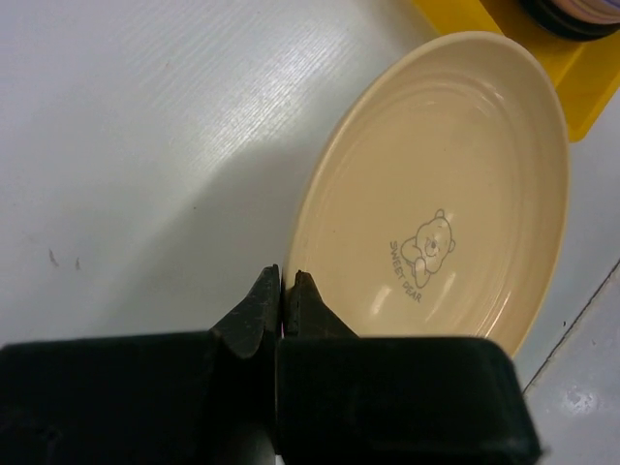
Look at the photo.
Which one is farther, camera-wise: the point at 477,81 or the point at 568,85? Looking at the point at 477,81 and the point at 568,85, the one further back is the point at 568,85.
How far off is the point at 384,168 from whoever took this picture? Seen from the camera, the point at 384,168 lies at a depth of 16.7 cm.
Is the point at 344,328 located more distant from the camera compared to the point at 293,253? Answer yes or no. no
